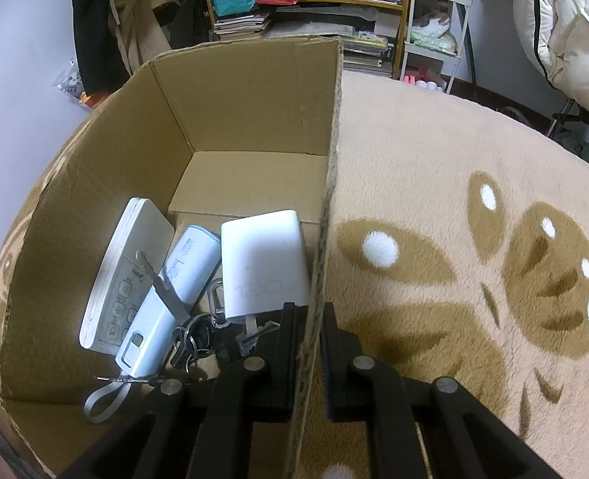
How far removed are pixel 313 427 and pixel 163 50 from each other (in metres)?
1.17

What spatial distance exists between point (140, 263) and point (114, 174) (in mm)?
63

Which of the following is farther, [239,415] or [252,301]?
[252,301]

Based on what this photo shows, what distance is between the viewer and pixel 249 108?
0.624 ft

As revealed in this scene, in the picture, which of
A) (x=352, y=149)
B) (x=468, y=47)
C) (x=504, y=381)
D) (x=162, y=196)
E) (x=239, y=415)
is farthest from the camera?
(x=468, y=47)

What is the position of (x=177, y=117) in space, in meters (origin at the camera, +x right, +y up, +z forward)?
(-0.103, 0.105, 0.202)

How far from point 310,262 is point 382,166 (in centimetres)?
11.4

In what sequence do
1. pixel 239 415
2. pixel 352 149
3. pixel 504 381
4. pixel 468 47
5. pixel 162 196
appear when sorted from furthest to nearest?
pixel 468 47 → pixel 352 149 → pixel 162 196 → pixel 504 381 → pixel 239 415

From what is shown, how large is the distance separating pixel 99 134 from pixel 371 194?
20.6 centimetres

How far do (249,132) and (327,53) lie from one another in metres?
0.10

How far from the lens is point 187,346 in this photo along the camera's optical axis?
0.14 m

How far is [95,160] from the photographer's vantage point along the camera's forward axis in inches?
5.11

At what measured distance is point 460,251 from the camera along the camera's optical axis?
7.04 inches

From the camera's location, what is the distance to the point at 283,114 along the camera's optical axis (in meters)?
0.19

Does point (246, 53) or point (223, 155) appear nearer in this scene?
point (246, 53)

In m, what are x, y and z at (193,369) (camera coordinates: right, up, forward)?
(-0.067, -0.084, 0.152)

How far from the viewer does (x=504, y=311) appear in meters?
0.15

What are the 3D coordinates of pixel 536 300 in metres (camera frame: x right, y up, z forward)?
(0.197, -0.050, 0.149)

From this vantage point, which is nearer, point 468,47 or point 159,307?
point 159,307

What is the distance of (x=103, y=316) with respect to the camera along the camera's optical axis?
130 millimetres

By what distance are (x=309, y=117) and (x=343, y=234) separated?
9.2cm

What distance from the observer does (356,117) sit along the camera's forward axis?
263mm

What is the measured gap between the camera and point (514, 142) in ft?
0.79
